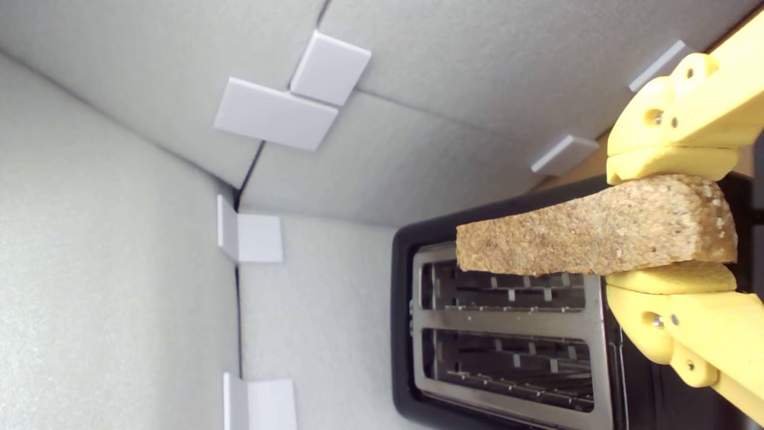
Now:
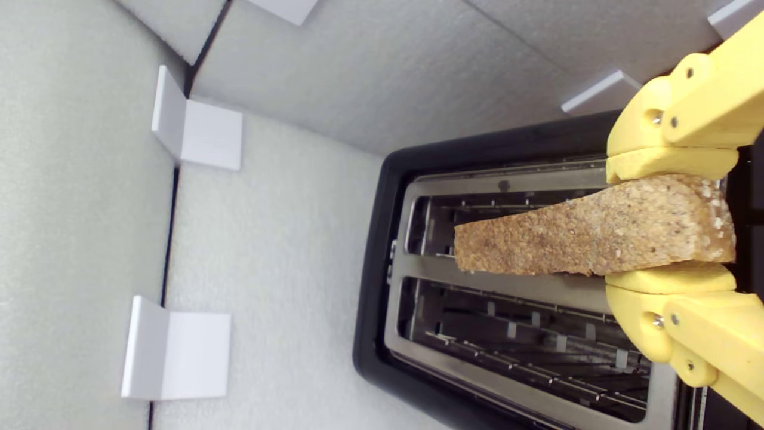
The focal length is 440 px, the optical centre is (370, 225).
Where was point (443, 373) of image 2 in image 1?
[463, 401]
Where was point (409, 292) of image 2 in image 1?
[428, 340]
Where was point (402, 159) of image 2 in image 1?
[408, 234]
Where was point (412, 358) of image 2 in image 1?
[439, 394]
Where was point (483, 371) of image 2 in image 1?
[492, 394]
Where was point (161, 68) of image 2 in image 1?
[218, 197]
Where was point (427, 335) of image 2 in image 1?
[448, 373]
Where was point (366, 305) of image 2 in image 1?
[397, 355]
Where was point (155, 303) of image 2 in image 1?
[237, 377]
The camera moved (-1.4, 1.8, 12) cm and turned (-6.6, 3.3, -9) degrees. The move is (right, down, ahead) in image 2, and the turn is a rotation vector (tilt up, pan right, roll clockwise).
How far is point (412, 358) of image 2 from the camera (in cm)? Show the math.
Match in image 1: (439, 394)
Lens distortion: small
With the camera's turn undone = (439, 394) rotated by (6.6, -3.3, 9) degrees = (389, 344)
Parallax in x = 389 - 412 = -23 px
Pixels from centre = 389 - 370 = 19 px
Depth = (focal length × move right - pixels from centre × move ahead) / parallax = (440 × (-1.4) - 19 × 12) / (-23) = (-616 - 228) / (-23) = -844 / (-23) = 36.7 cm
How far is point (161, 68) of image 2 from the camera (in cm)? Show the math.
Match in image 1: (218, 197)
Lens distortion: small
With the camera's turn undone = (218, 197) rotated by (6.6, -3.3, 9) degrees = (197, 118)
Parallax in y = 118 - 68 = 50 px
Pixels from centre = 118 - 225 = -107 px
Depth = (focal length × move down - pixels from centre × move ahead) / parallax = (440 × 1.8 - (-107) × 12) / 50 = (792 - (-1284)) / 50 = 2076 / 50 = 41.5 cm
